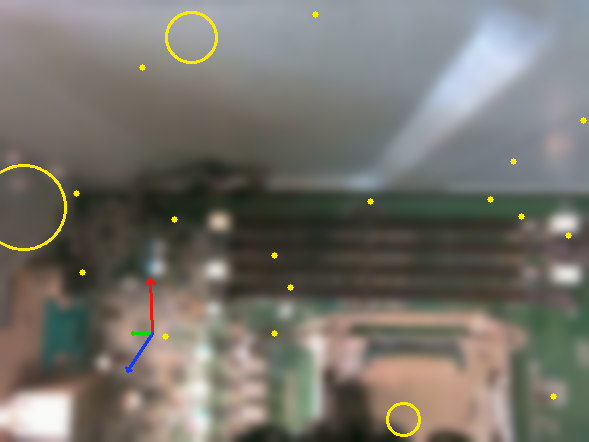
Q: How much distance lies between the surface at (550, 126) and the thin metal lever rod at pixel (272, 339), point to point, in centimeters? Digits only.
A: 12.8
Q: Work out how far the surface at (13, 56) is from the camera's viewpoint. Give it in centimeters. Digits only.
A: 6.0
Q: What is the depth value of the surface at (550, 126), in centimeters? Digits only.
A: 8.0
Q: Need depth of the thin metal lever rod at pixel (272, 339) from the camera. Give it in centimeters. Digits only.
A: 16.2
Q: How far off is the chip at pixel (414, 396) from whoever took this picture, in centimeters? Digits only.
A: 15.3
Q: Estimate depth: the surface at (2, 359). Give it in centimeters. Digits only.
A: 13.9
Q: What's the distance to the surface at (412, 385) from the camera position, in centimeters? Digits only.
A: 15.3
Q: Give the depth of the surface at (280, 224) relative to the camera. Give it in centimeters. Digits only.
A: 16.8
